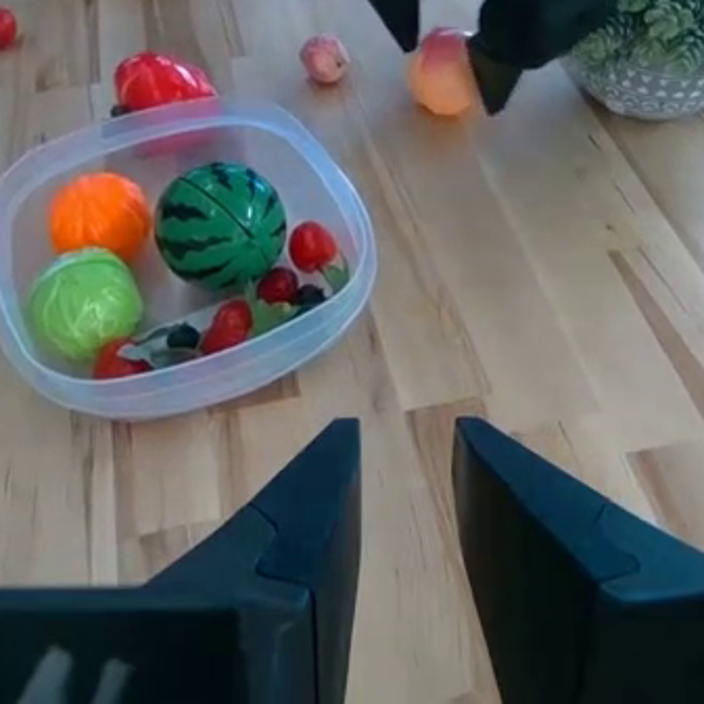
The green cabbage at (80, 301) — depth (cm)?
29.5 cm

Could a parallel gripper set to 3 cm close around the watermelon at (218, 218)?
nope

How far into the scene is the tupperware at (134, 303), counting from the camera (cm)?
30.8 cm

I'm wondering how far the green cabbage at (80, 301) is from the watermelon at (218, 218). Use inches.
2.8 in

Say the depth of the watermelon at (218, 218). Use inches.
11.9 in

